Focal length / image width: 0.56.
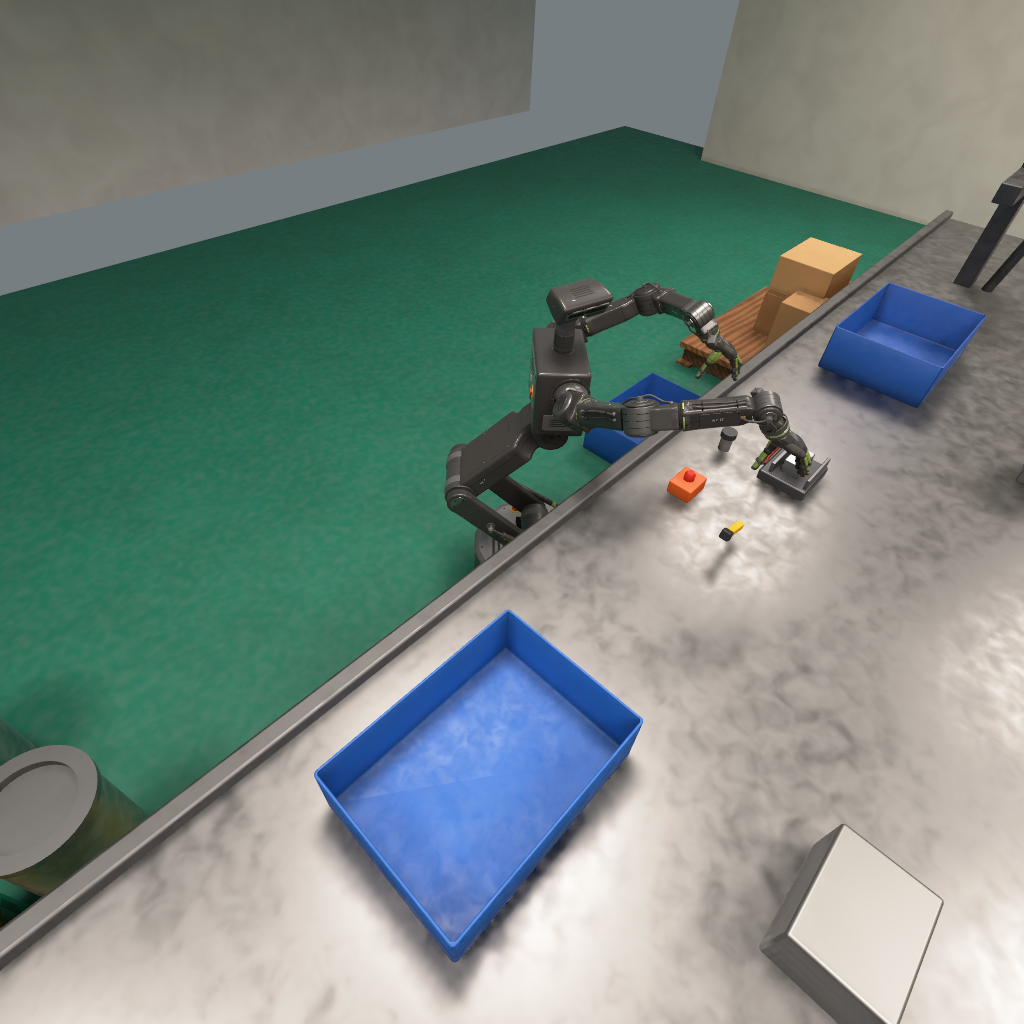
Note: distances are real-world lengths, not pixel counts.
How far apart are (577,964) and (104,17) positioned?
23.076 feet

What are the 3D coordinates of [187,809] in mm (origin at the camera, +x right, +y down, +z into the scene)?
(-626, 574, 1158)

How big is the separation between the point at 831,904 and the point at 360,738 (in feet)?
2.855

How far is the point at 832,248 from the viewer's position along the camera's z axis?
3.880 metres

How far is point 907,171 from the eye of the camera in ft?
19.607

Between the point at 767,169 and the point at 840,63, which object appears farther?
the point at 767,169

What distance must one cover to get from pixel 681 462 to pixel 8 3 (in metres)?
6.135

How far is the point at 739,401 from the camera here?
1.417 meters

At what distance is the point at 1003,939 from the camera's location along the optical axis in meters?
1.103

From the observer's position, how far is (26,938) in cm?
101.1

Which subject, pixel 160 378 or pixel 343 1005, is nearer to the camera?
pixel 343 1005

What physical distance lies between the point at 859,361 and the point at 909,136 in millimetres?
5276

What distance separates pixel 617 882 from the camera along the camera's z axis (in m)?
1.139

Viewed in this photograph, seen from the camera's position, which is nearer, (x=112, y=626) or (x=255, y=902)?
(x=255, y=902)

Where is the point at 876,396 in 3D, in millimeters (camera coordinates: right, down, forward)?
(1415, -448, 2331)

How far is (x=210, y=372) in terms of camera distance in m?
3.729

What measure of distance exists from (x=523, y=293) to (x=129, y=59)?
4021mm

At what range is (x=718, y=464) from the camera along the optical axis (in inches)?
78.92

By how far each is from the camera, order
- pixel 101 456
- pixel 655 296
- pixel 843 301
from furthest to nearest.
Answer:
1. pixel 101 456
2. pixel 843 301
3. pixel 655 296

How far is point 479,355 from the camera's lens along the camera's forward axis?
4.004m

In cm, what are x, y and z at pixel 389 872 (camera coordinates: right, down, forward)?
(-20.6, 60.6, 100.9)

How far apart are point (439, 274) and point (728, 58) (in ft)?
15.026

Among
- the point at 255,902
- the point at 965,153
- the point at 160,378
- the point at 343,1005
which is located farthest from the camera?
the point at 965,153
